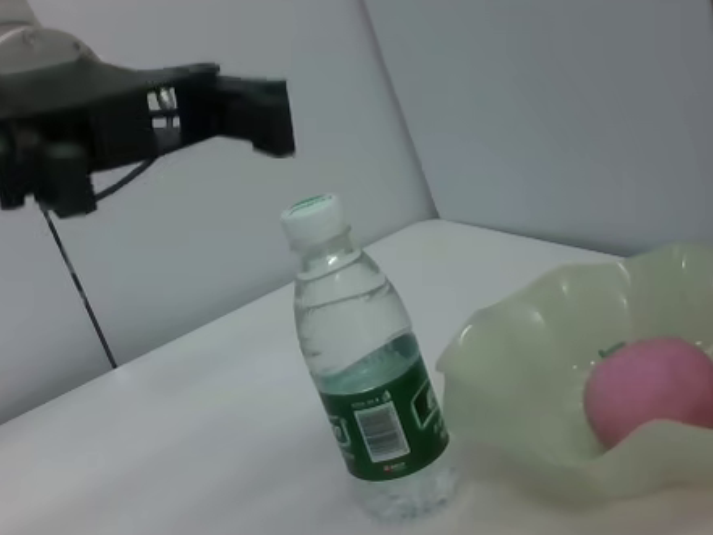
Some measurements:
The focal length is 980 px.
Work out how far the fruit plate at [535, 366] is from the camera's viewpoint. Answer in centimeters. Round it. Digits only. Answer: 60
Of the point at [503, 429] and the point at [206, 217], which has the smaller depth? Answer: point at [503, 429]
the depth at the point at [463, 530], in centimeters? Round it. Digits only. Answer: 51
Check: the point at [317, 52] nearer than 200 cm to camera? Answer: yes
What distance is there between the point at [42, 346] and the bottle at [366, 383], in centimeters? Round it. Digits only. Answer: 49
